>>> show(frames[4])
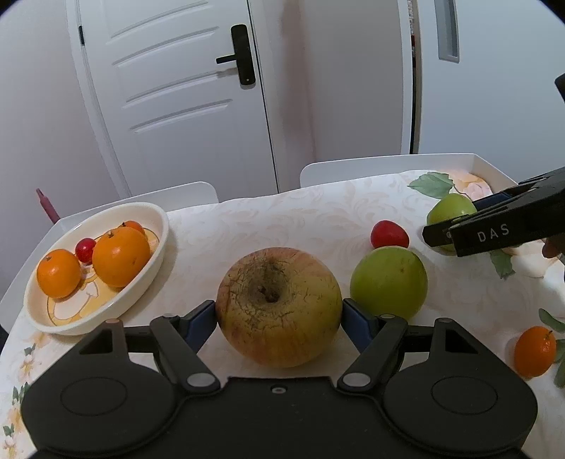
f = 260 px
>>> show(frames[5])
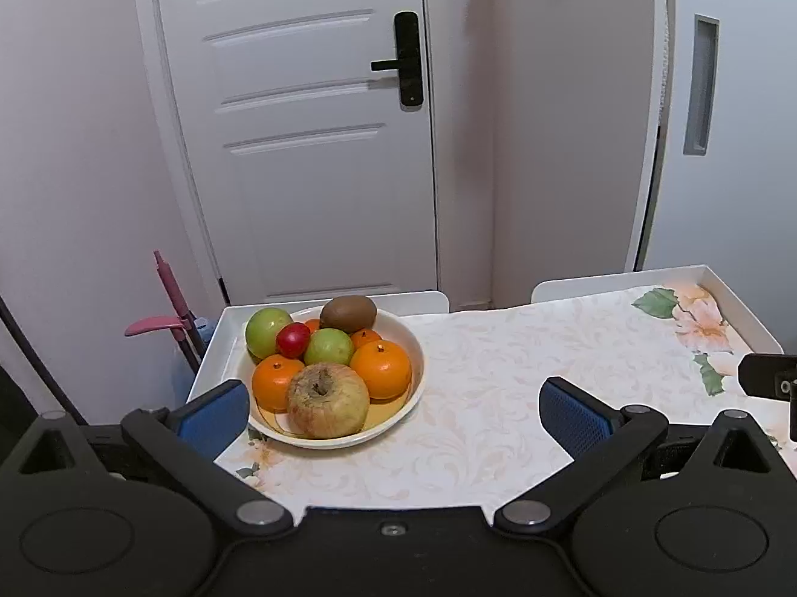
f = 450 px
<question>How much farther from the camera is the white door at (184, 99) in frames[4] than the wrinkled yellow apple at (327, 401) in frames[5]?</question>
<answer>58.7 centimetres</answer>
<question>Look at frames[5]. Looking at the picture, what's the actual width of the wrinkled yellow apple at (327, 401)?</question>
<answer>Roughly 7.0 centimetres</answer>
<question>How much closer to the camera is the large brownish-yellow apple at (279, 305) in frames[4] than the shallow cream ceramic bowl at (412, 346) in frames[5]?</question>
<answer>34.4 centimetres</answer>
